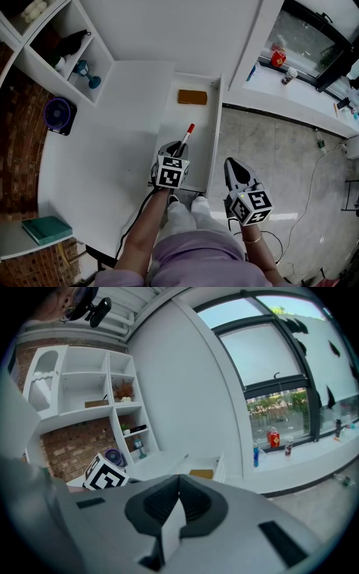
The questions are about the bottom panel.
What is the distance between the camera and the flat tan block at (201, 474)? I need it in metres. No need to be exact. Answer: 0.47 metres from the camera.
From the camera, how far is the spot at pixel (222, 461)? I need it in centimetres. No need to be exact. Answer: The depth is 39 centimetres.
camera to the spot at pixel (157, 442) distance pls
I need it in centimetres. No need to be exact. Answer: About 94 centimetres from the camera.
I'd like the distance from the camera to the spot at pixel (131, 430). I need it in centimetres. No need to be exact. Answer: Roughly 69 centimetres from the viewpoint.
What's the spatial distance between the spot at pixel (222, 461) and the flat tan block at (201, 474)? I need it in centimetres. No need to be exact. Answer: It's about 16 centimetres.
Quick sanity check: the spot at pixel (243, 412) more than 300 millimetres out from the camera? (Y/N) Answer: Y.
